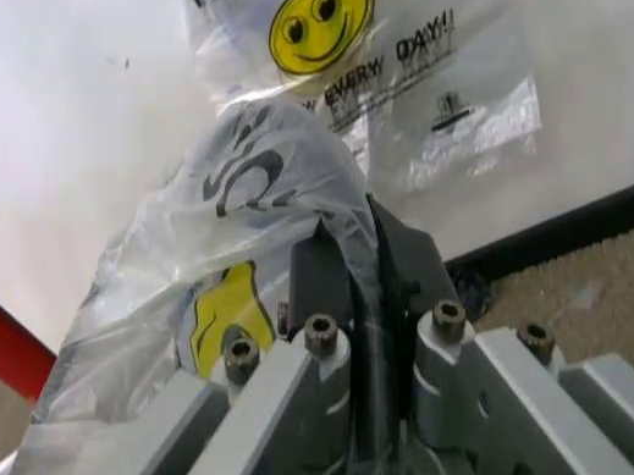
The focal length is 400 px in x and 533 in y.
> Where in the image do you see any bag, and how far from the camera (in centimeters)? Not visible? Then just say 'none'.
<240, 197>, 15 cm
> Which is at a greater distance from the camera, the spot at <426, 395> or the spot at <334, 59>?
The spot at <334, 59>
